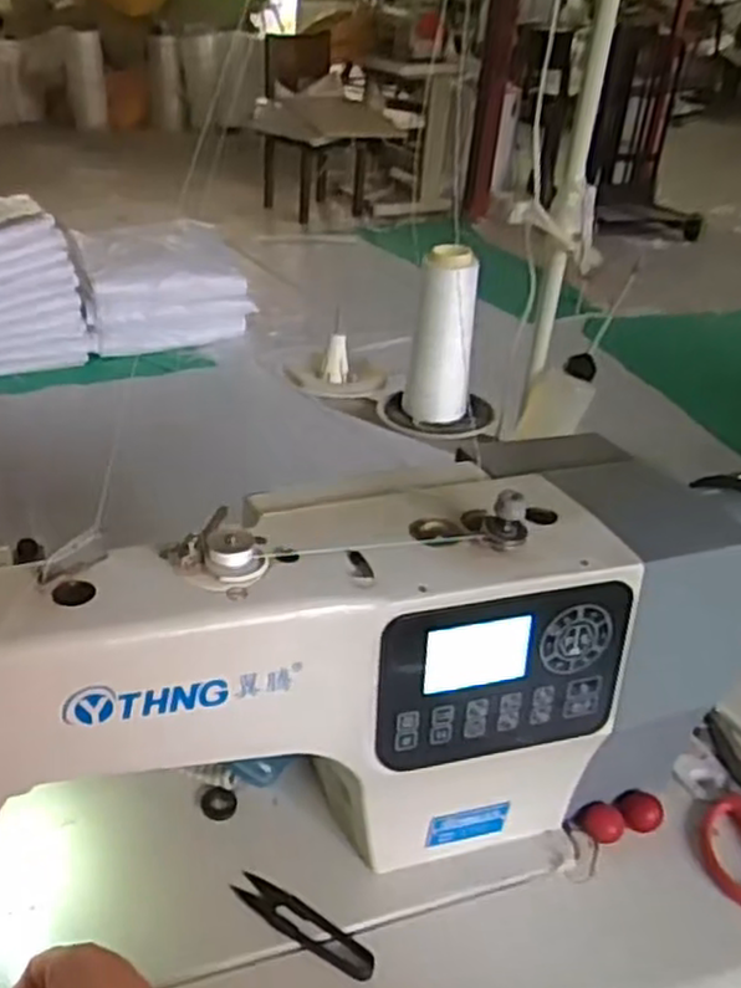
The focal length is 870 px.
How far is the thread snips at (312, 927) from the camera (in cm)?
53.8
